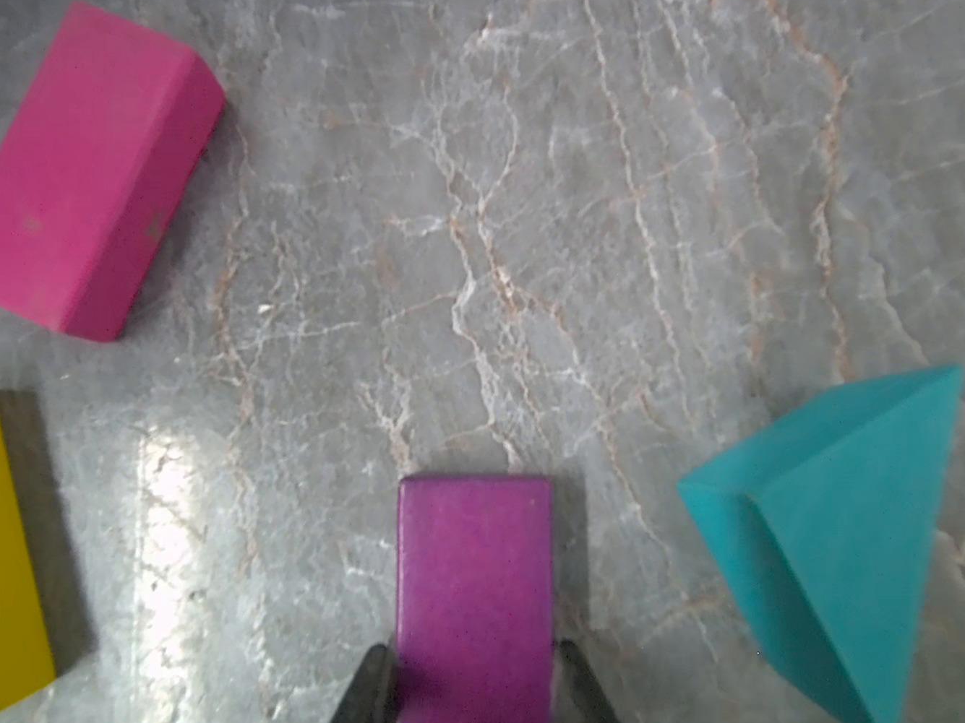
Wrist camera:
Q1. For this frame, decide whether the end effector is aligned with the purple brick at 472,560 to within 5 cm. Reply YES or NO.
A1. YES

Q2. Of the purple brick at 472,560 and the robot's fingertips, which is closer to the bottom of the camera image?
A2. the robot's fingertips

